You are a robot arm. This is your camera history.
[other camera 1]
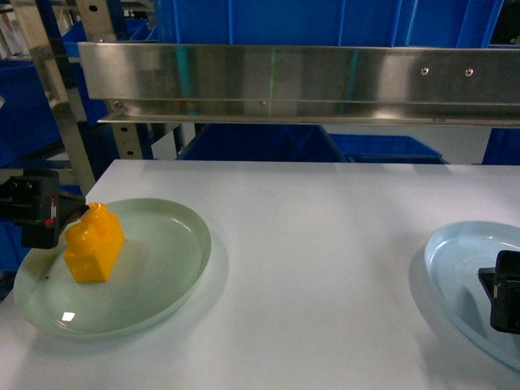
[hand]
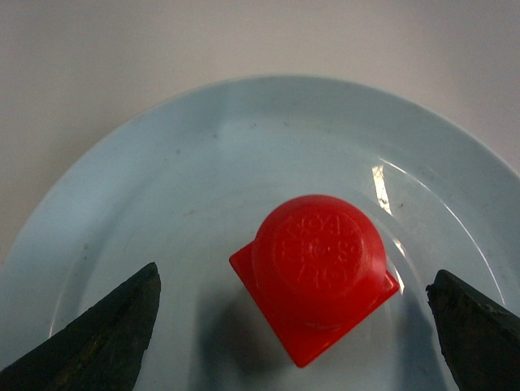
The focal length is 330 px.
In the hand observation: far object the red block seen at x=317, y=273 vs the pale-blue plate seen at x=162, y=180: pale-blue plate
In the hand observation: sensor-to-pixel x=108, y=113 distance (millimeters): 158
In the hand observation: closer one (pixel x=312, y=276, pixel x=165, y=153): pixel x=312, y=276
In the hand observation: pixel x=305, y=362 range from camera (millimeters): 78
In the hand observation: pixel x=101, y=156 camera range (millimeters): 124
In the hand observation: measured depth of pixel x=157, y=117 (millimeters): 130
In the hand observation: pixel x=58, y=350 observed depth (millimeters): 64
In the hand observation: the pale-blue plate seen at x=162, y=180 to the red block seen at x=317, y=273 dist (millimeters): 82
